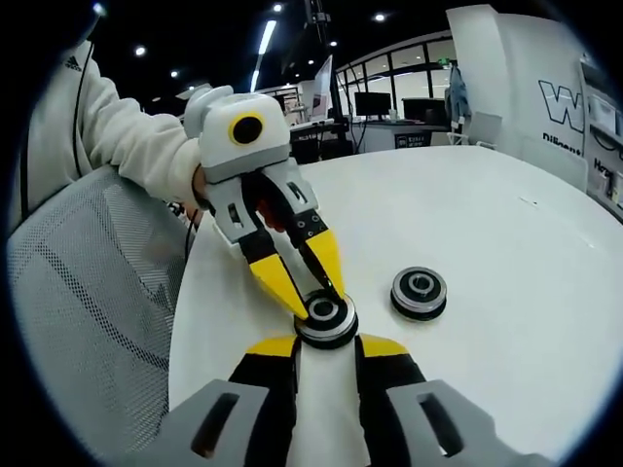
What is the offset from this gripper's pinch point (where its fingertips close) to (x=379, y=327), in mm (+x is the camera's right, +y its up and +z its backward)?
(38, -1, -9)

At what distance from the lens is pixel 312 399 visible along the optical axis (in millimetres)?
97

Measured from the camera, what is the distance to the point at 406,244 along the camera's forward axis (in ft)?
0.681

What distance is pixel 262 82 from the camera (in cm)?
374.0

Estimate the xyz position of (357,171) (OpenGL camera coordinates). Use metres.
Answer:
(0.084, 0.154, -0.445)

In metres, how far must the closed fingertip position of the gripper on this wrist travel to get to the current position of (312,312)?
0.017

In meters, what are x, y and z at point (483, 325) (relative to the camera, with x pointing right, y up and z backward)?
(0.123, -0.065, -0.110)

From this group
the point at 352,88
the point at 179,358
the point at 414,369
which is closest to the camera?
the point at 414,369

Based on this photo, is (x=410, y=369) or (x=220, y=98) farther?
(x=220, y=98)

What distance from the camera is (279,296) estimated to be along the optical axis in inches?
4.83

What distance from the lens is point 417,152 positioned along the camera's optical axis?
57.4 centimetres

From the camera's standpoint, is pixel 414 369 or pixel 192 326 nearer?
pixel 414 369

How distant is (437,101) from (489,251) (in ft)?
9.672

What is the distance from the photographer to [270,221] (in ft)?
0.647

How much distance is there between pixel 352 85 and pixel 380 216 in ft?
17.138

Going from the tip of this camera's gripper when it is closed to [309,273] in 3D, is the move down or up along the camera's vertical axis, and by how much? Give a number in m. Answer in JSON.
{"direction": "up", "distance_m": 0.030}

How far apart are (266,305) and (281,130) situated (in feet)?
0.470

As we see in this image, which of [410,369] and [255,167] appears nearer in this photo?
[410,369]

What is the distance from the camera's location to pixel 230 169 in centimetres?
14.4

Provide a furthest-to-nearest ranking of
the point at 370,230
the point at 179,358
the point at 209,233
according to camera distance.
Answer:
the point at 209,233, the point at 370,230, the point at 179,358

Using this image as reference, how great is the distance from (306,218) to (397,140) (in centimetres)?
203.3

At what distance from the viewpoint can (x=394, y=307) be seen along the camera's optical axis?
0.146 m

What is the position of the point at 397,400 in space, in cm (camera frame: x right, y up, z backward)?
(2.4, -5.1, -4.7)

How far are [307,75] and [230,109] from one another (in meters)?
5.375

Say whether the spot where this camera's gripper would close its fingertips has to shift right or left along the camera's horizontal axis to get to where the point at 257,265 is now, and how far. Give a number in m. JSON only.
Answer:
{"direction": "left", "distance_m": 0.044}

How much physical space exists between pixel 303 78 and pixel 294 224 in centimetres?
544.1

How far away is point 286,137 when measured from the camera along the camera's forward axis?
150 millimetres
